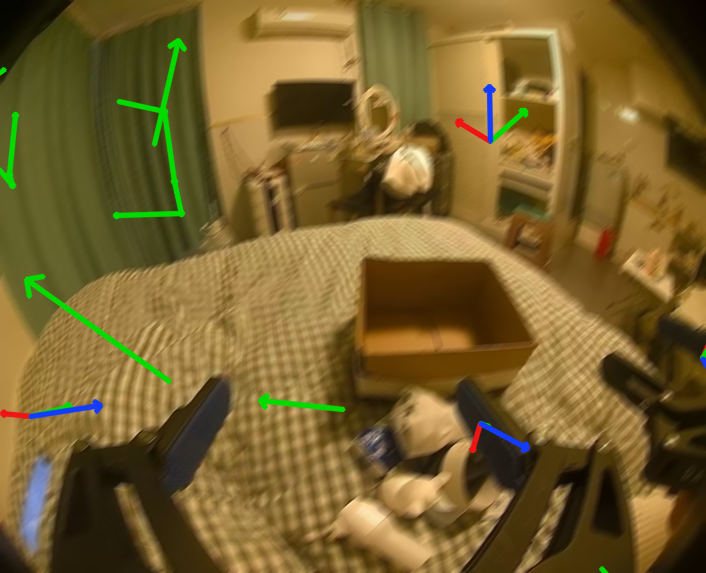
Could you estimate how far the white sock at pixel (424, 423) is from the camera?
23.7 cm.
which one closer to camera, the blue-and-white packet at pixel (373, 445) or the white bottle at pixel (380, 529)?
The white bottle.
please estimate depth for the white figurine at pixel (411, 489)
20.9 cm.
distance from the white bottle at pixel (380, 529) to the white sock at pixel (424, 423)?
11.4 cm.
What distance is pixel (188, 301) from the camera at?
49.4 cm.
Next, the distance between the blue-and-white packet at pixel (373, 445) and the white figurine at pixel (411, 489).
6.5 cm.
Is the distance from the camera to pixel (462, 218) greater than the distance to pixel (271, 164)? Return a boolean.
True
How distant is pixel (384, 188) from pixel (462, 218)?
157.3 cm.
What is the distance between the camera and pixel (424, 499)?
19.5 cm.
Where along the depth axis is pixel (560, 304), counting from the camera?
44.4 cm.
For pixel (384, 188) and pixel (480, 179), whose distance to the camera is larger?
Pixel (480, 179).
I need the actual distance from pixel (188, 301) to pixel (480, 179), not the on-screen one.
273.1 cm.
